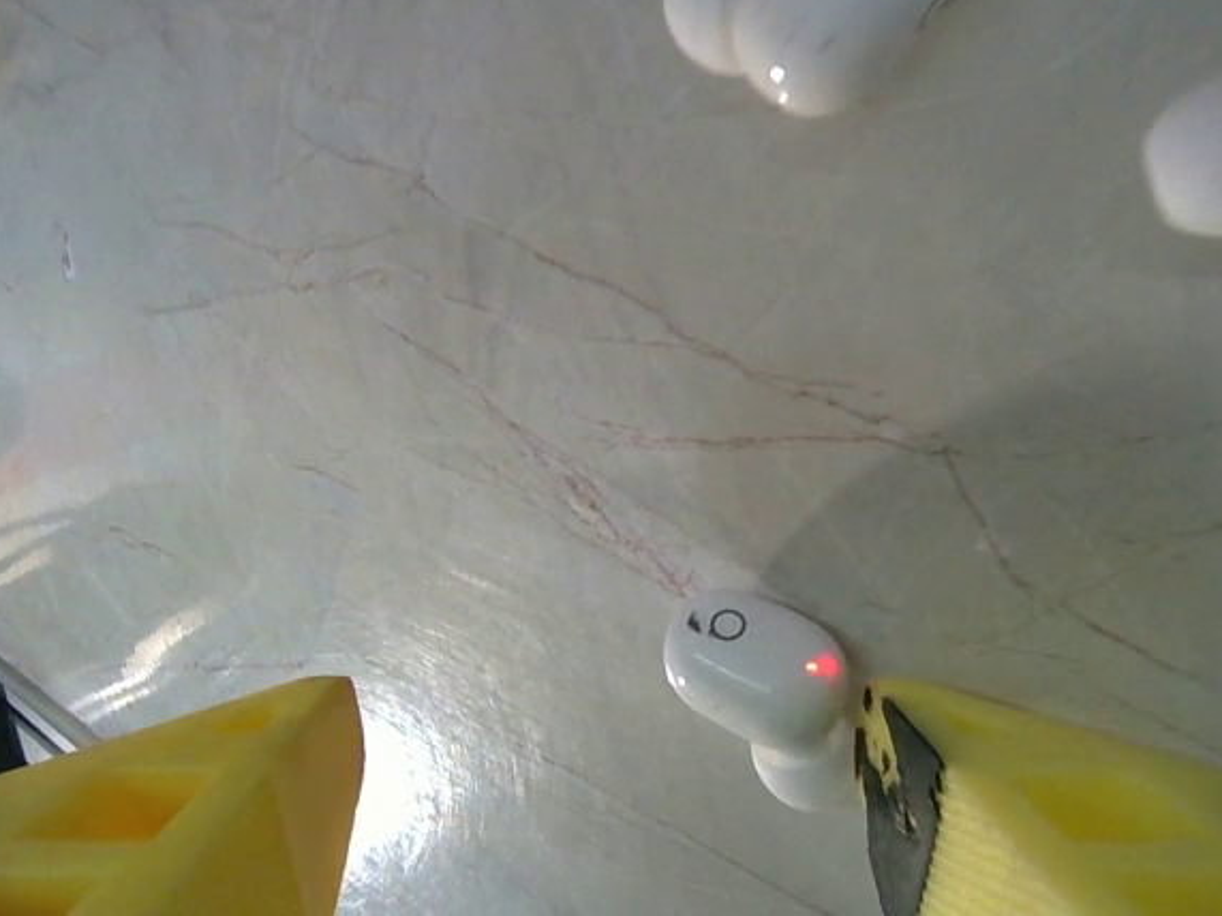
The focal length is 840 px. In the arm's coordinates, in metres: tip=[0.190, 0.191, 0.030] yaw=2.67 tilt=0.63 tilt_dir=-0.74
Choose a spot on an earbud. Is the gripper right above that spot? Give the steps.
Earbud: pixel (750, 664)
Spot straight below the gripper: (664, 669)
Gap right in the image ~ 0.011 m
Gap up in the image ~ 0.005 m
Image right, in the arm's axes = (cos(yaw), sin(yaw)) = (cos(2.67), sin(2.67)) = (-0.891, 0.454)
Image up, in the arm's axes = (-sin(yaw), cos(yaw)) = (-0.454, -0.891)
Move = gap right * image right + gap up * image up = 0.011 * (-0.891, 0.454) + 0.005 * (-0.454, -0.891) = (-0.012, 0.001) m
New position = tip + move = (0.190, 0.191) + (-0.012, 0.001) = (0.178, 0.192) m
Length of the move = sqrt((-0.012)**2 + 0.001**2) = 0.012 m
Lined up (within 0.02 m)? 0.012 < 0.02, so yes
